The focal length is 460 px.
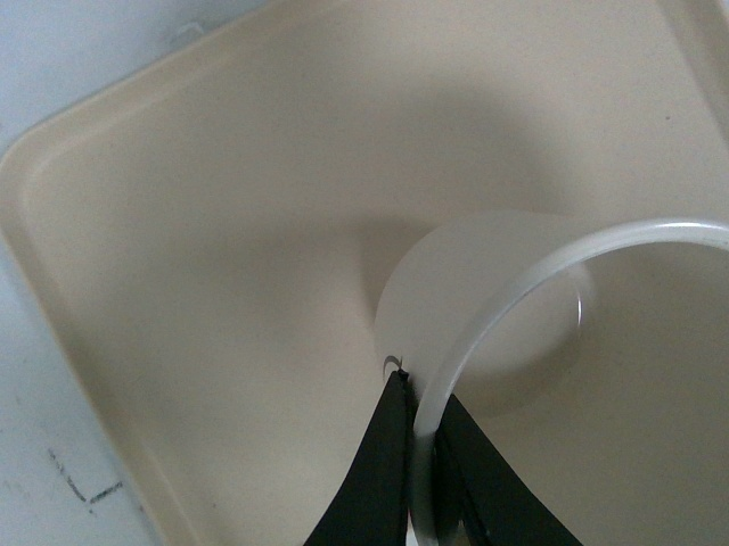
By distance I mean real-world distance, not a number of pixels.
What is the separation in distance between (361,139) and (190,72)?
0.249 ft

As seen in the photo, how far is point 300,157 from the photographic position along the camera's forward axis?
7.40 inches

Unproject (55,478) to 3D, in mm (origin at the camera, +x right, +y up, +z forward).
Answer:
(-128, -82, 186)

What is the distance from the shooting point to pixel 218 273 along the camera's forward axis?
187 mm

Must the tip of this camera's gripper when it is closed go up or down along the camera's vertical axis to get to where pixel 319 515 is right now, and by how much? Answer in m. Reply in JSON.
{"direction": "down", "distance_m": 0.077}

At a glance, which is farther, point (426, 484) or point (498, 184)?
point (498, 184)

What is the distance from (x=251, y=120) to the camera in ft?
0.616

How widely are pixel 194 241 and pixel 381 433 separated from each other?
0.452ft

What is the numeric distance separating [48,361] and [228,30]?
6.14 inches

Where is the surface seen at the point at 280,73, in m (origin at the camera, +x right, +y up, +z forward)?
(-0.035, 0.086, 0.188)

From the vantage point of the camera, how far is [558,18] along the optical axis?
0.627 ft

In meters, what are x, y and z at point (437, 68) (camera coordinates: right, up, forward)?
(0.031, 0.088, 0.190)

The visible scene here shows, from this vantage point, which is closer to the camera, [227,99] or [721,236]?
[721,236]

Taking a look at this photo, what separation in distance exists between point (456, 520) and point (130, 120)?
0.191 metres

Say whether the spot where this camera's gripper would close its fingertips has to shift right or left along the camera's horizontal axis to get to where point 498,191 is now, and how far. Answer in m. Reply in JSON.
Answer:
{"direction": "right", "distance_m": 0.047}

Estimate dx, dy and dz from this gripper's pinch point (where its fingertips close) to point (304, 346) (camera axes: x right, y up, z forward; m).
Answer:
(-0.033, -0.006, 0.086)

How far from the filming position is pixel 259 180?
0.616 ft

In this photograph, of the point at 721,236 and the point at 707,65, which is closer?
the point at 721,236

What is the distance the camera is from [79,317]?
0.185 meters

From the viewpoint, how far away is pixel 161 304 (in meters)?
0.186

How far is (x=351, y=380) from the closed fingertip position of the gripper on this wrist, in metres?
0.089

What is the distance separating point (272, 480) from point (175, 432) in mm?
45

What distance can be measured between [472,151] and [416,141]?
0.078ft

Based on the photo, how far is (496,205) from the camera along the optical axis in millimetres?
189

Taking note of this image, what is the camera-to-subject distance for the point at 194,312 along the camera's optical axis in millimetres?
187
